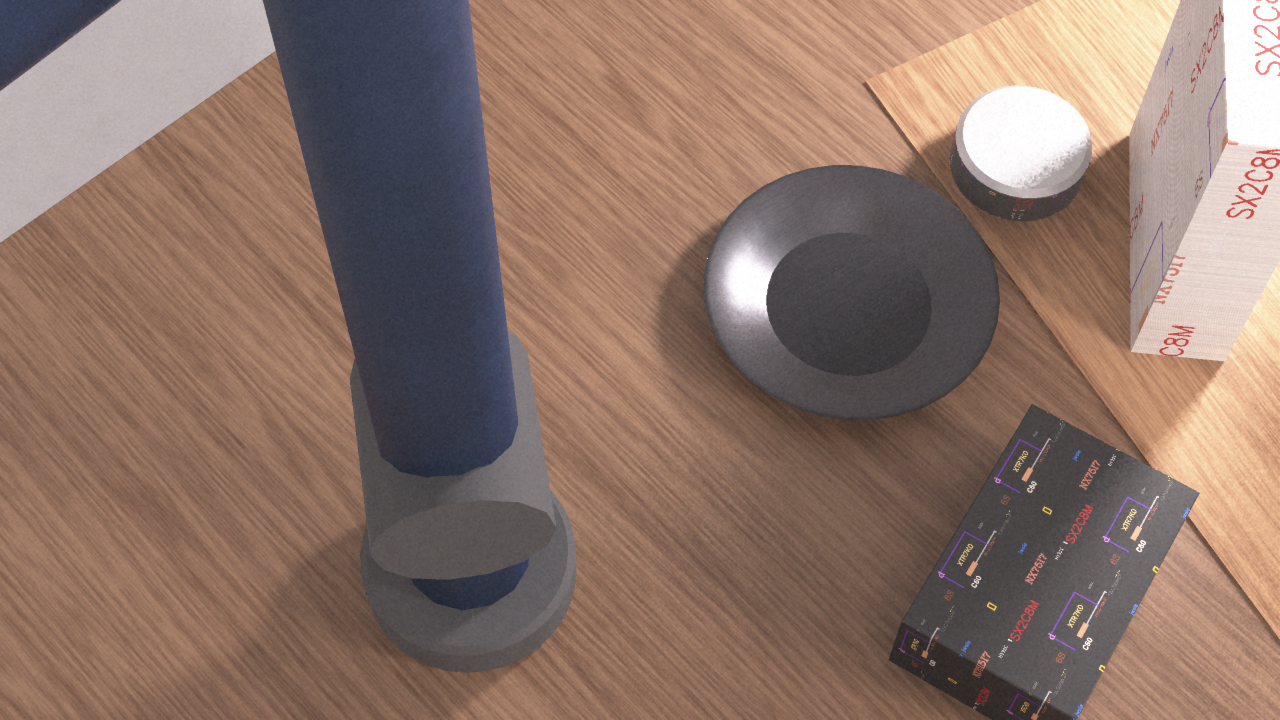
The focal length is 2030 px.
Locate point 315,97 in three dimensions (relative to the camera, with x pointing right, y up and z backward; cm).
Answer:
(-11.2, 9.1, -70.4)

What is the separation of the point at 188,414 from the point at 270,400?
49mm

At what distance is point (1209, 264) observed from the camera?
1137 mm

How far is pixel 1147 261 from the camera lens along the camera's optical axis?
1208mm

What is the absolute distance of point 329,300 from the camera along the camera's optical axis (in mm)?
1247

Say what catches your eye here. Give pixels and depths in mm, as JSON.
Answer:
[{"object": "plate", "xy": [851, 292], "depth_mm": 1248}]

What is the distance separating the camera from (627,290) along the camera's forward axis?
1.252 meters

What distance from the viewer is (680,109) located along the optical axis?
1318 mm

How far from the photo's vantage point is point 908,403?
119.4cm

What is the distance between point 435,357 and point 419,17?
22.2 cm

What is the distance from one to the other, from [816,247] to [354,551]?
1.120 ft

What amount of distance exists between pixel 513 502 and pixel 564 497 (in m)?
0.219

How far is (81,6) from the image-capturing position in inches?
24.02

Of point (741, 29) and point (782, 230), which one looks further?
point (741, 29)

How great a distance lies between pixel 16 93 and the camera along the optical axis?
2460mm

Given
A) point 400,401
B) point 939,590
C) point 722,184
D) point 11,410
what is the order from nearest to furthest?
point 400,401 < point 939,590 < point 11,410 < point 722,184

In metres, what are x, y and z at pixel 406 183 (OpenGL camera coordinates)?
(-0.085, 0.065, -0.744)

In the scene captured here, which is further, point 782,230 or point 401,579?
point 782,230
